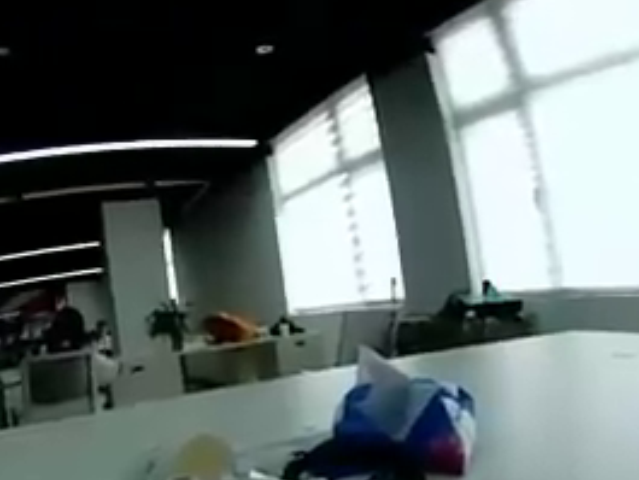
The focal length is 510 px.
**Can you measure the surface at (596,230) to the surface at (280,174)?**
The distance is about 3.72 m.

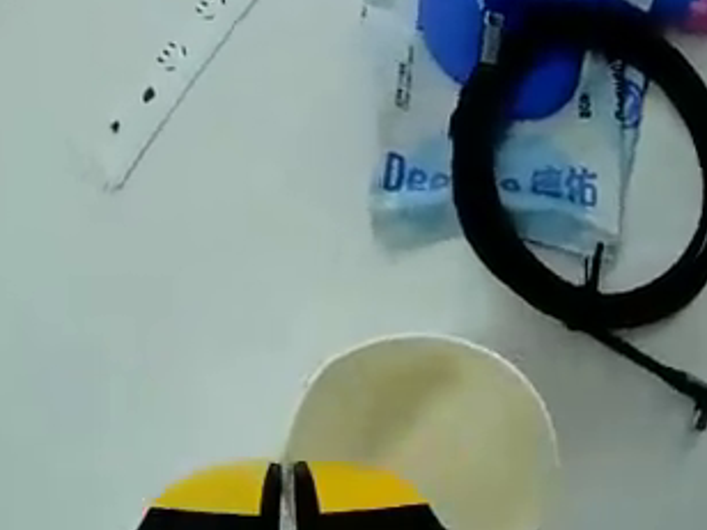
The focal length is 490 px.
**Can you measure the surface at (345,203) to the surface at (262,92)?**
The distance is about 0.08 m.

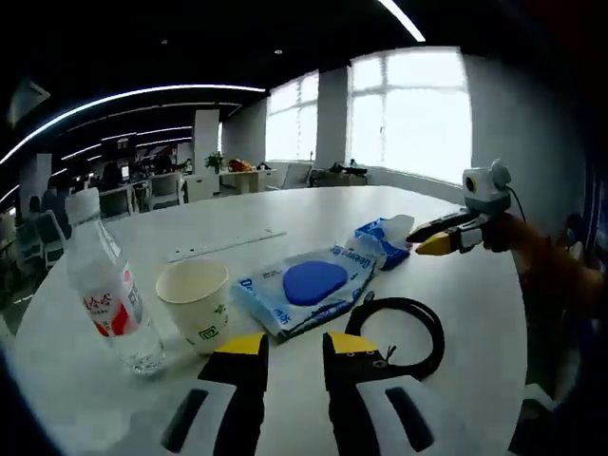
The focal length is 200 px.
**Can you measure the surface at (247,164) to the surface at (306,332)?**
The distance is about 3.86 m.

